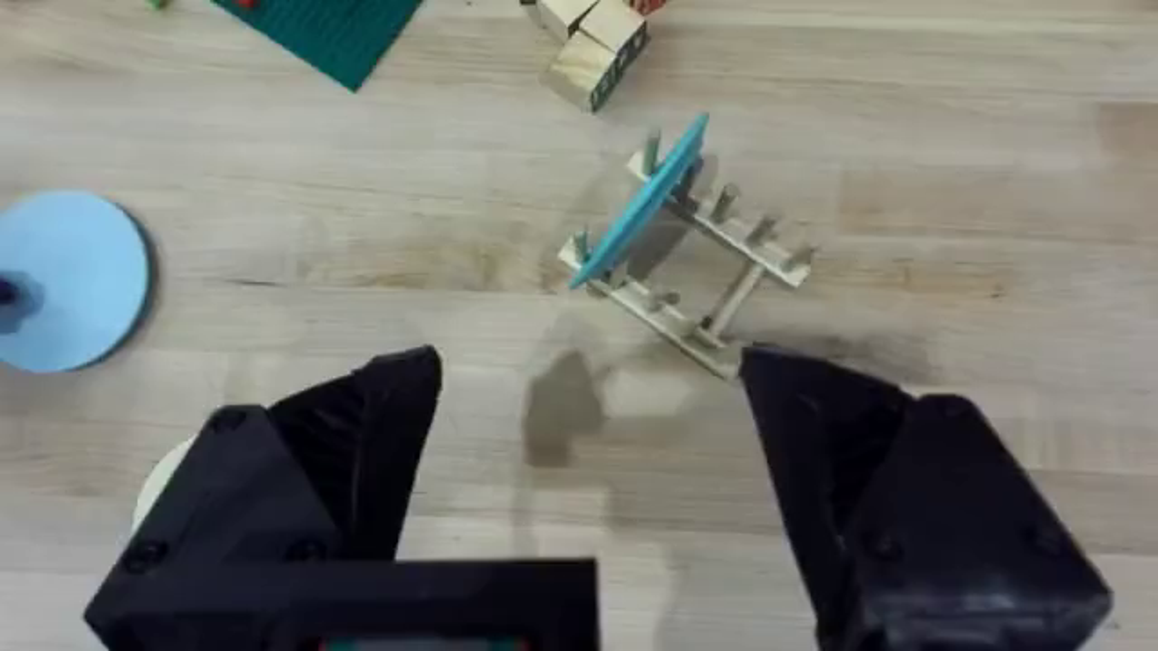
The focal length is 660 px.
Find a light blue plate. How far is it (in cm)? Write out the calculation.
Position in the image: (69, 281)
Endpoints: (78, 192), (78, 369)
Apparent size = 369 - 192 = 177 px
True size ~ 11.4 cm
Distance = focal length * true size / apparent size = 660 * 11.4 / 177 = 42.5 cm
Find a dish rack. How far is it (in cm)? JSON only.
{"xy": [710, 272], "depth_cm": 40.8}
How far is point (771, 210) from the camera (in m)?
0.412
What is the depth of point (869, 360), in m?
0.398
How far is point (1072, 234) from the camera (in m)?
0.404
